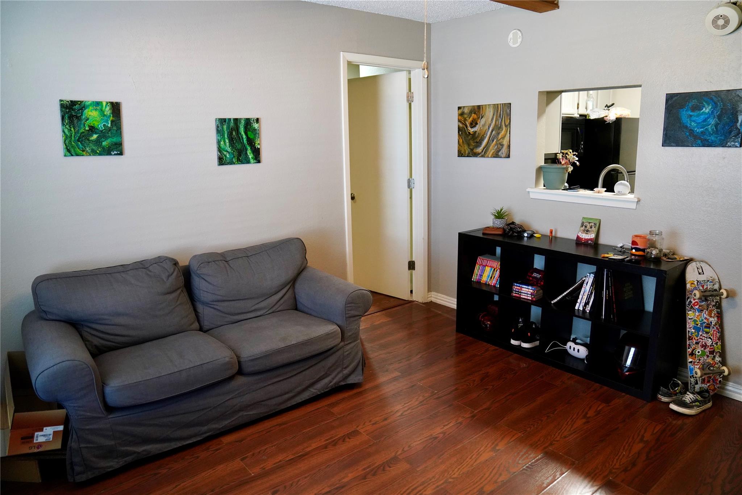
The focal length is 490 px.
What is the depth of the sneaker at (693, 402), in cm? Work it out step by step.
Edges: (671, 402), (711, 405)
Real span across the line of sight: about 22.6 cm
Span in pixels = sqrt((711 - 671)^2 + (405 - 402)^2) = 40 px
Distance = focal length * real span / span in pixels = 490 * 22.6 / 40 = 276.9 cm
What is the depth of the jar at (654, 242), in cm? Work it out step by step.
Edges: (656, 229), (653, 259)
Real span across the line of sight: about 17.4 cm
Span in pixels = sqrt((656 - 653)^2 + (259 - 229)^2) = 30 px
Distance = focal length * real span / span in pixels = 490 * 17.4 / 30 = 284.2 cm
